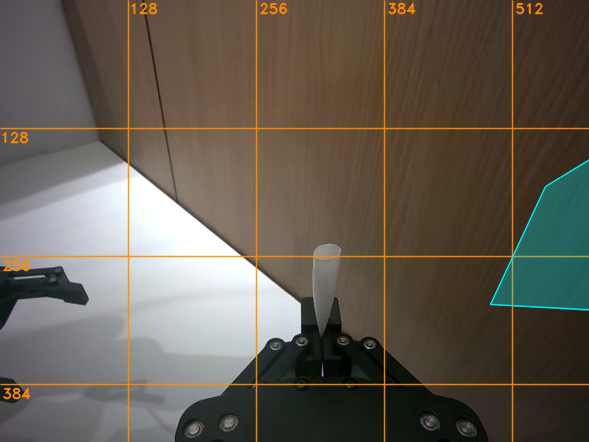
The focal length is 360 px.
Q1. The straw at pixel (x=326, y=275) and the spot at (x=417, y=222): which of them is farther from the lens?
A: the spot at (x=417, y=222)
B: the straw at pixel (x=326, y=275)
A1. A

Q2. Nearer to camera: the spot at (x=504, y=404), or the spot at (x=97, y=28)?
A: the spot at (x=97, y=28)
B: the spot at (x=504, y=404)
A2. B

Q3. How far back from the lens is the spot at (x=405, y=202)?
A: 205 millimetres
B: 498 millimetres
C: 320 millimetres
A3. C

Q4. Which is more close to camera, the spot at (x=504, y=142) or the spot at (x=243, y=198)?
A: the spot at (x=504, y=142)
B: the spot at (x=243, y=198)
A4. A

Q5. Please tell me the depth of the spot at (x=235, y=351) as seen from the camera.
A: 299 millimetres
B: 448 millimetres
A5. B

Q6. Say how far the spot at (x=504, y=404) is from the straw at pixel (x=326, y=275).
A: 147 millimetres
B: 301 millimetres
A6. B

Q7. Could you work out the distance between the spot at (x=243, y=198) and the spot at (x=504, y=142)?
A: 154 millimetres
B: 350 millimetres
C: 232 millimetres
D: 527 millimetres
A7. B

